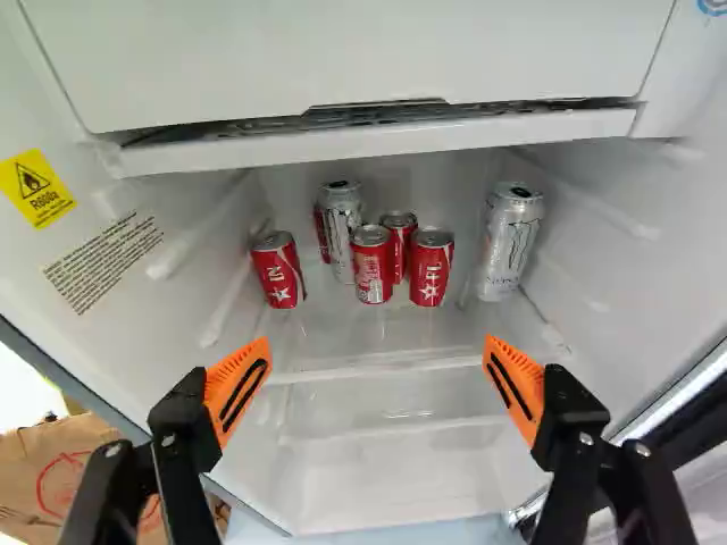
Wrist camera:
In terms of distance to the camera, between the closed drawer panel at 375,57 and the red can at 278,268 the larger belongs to the red can.
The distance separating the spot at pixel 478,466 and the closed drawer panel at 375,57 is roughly 67.4 centimeters.
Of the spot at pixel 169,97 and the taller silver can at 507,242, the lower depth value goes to the spot at pixel 169,97.
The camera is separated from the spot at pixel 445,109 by 17.4 centimeters.
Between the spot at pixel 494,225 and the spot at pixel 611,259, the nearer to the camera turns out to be the spot at pixel 611,259.
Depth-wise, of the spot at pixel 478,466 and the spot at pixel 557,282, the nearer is the spot at pixel 557,282.
